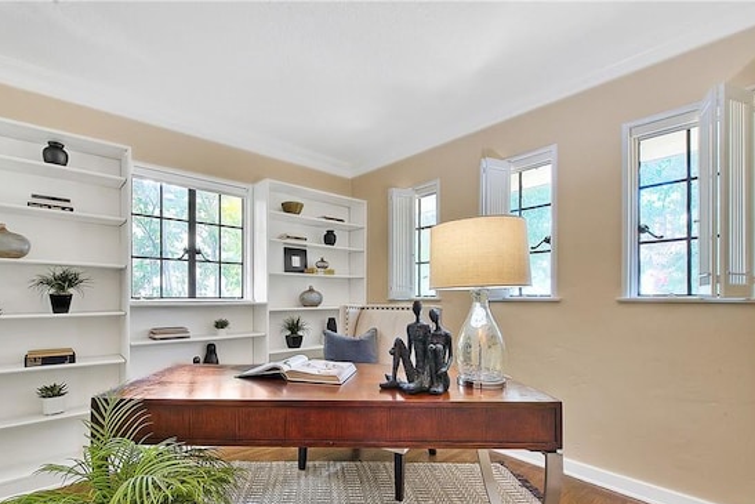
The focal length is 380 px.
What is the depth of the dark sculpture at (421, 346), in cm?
144.7
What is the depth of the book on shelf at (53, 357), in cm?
251.6
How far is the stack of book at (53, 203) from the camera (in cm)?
256.1
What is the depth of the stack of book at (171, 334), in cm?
313.1
